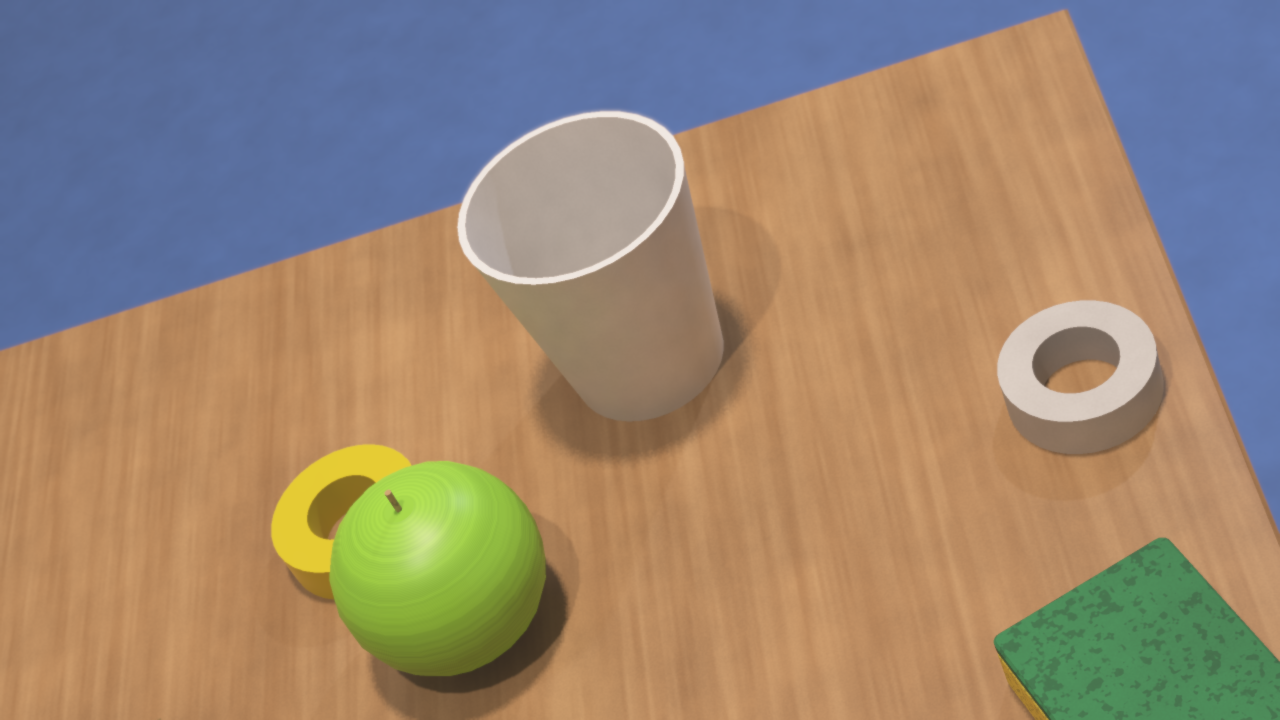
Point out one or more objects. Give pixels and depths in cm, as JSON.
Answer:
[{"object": "cup", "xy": [579, 217], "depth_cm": 84.1}]

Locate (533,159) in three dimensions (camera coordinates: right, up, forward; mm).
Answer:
(-42, 79, 821)

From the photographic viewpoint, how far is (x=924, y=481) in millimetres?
768

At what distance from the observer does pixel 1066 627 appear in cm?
67.7

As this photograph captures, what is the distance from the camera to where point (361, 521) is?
0.75m

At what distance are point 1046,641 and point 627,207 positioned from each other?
262 millimetres

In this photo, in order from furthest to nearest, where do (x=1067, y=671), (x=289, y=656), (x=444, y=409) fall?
1. (x=444, y=409)
2. (x=289, y=656)
3. (x=1067, y=671)

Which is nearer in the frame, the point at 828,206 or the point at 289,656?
the point at 289,656

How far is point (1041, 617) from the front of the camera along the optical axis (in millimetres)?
682

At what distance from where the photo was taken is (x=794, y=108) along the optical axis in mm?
928

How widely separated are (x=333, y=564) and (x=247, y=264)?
1719 mm

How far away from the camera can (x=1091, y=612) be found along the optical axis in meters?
0.68

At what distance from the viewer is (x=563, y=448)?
83.7 cm

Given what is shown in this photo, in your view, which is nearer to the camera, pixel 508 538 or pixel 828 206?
pixel 508 538

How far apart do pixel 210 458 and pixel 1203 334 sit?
4.035 feet

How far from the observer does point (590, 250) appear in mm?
851

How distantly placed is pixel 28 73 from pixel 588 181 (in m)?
2.21

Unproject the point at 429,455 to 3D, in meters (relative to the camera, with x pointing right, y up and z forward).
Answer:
(-0.087, -0.039, 0.859)
